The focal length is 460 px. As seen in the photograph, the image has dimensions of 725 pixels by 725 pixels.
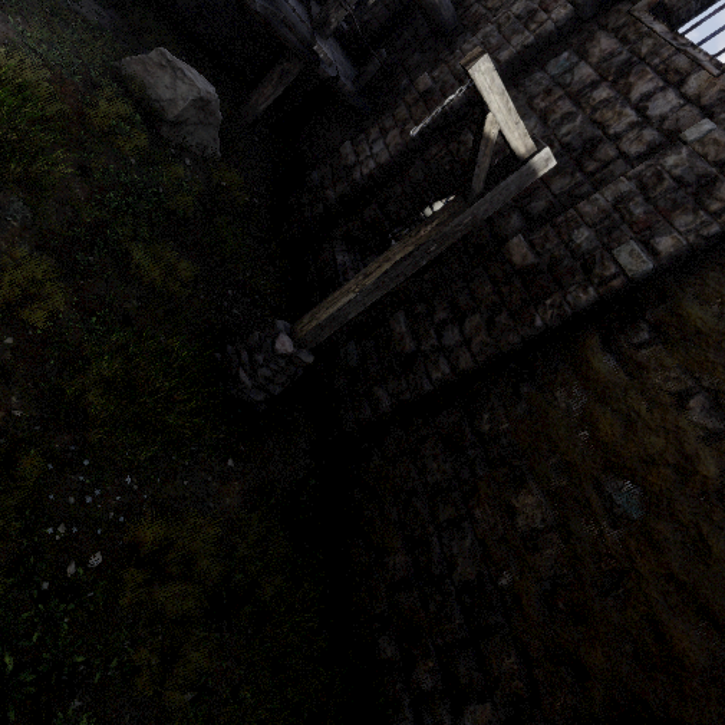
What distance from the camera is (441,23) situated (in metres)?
9.09

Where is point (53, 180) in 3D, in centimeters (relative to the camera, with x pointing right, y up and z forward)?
(-350, 208, 492)

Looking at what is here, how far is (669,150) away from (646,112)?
1.09 meters

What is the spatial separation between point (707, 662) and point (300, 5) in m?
11.8

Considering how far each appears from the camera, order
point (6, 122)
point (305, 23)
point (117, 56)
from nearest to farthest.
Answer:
point (6, 122) → point (117, 56) → point (305, 23)

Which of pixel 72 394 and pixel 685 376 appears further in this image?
pixel 685 376

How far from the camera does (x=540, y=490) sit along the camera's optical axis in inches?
215

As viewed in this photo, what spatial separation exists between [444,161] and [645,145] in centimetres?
310

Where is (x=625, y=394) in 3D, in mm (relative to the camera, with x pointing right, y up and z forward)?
(2885, -311, 5228)

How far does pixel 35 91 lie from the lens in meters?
4.97

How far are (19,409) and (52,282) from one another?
1541mm

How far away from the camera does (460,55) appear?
8.25 meters

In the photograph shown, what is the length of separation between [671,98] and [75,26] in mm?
8442

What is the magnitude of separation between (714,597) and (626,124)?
570cm

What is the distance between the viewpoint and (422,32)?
9886mm

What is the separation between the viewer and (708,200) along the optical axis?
5036 millimetres

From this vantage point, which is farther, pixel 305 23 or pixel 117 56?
pixel 305 23

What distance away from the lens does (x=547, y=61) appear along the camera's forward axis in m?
7.37

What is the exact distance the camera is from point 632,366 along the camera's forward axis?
5.27m

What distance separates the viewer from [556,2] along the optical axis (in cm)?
724

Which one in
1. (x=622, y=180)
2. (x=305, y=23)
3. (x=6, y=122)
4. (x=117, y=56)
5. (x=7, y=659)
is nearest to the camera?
(x=7, y=659)

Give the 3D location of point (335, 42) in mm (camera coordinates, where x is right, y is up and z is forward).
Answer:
(-677, 7827, 10544)

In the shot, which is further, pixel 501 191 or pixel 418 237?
pixel 418 237
